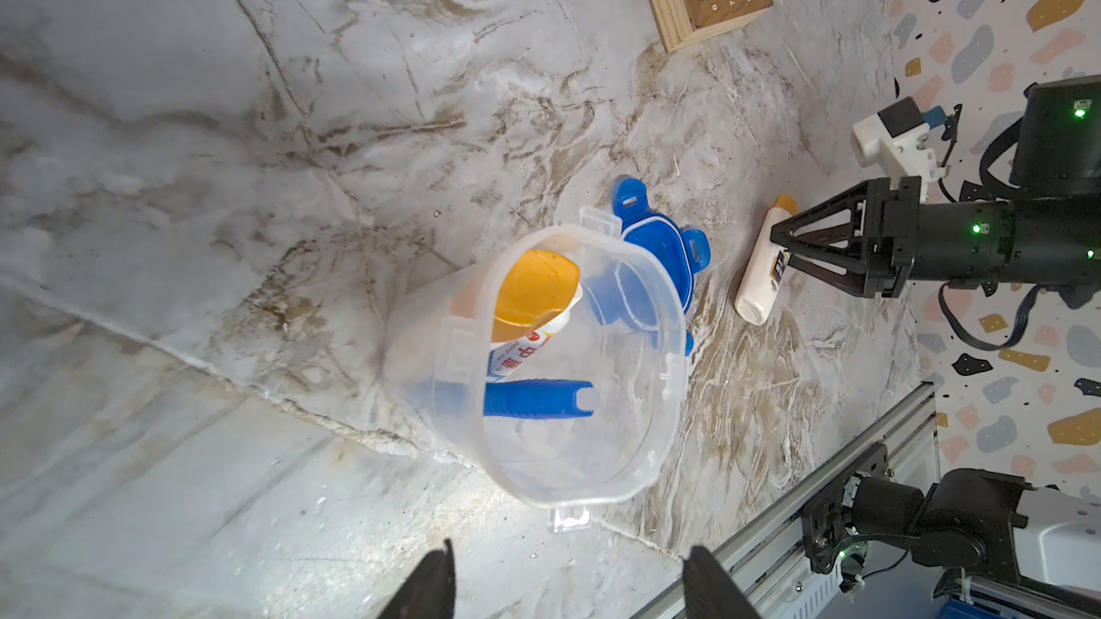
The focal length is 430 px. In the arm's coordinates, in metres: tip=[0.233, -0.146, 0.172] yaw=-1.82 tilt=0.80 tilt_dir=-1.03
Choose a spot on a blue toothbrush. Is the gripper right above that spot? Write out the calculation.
Blue toothbrush: at (537, 399)
Spot straight below the gripper: (391, 446)
Error right in the image ≈ 0.030 m
Error up in the image ≈ 0.028 m
Image right, in the arm's axes = (cos(yaw), sin(yaw)) = (cos(-1.82), sin(-1.82)) = (-0.247, -0.969)
Image up, in the arm's axes = (-sin(yaw), cos(yaw)) = (0.969, -0.247)
Move = error right * image right + error up * image up = 0.030 * (-0.247, -0.969) + 0.028 * (0.969, -0.247) = (0.020, -0.036) m
New position = tip + move = (0.233, -0.146) + (0.020, -0.036) = (0.253, -0.182) m
Length of the move = sqrt(0.020^2 + (-0.036)^2) = 0.041 m
Lined up (within 0.02 m)? 0.041 >= 0.02, so no
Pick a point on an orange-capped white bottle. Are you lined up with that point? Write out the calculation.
Orange-capped white bottle: at (762, 277)
Spot straight below the gripper: (391, 446)
Error right in the image ≈ 0.303 m
Error up in the image ≈ 0.109 m
Image right, in the arm's axes = (cos(yaw), sin(yaw)) = (cos(-1.82), sin(-1.82)) = (-0.247, -0.969)
Image up, in the arm's axes = (-sin(yaw), cos(yaw)) = (0.969, -0.247)
Move = error right * image right + error up * image up = 0.303 * (-0.247, -0.969) + 0.109 * (0.969, -0.247) = (0.031, -0.321) m
New position = tip + move = (0.233, -0.146) + (0.031, -0.321) = (0.264, -0.467) m
Length of the move = sqrt(0.031^2 + (-0.321)^2) = 0.322 m
Lined up (within 0.02 m)? 0.322 >= 0.02, so no
